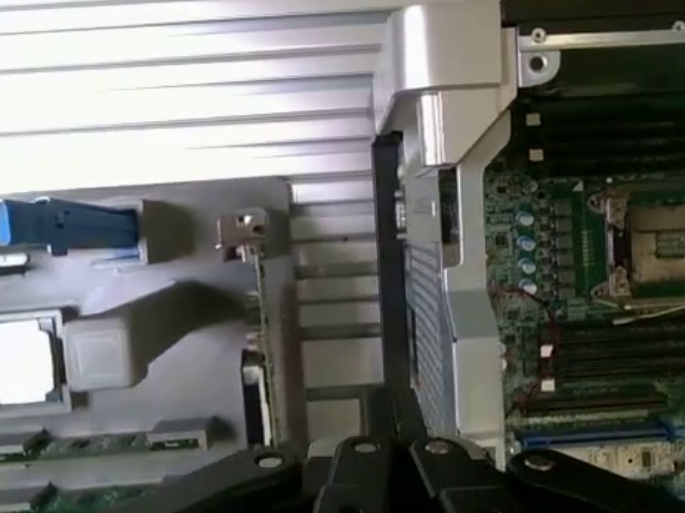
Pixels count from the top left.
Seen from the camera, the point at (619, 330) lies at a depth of 35.8 cm.
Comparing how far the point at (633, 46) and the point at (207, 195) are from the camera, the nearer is the point at (633, 46).
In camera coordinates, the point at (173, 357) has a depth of 36.7 cm.
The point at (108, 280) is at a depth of 36.3 cm.
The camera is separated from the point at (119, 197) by 36.5 cm.
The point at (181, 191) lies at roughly 36.4 cm from the camera.
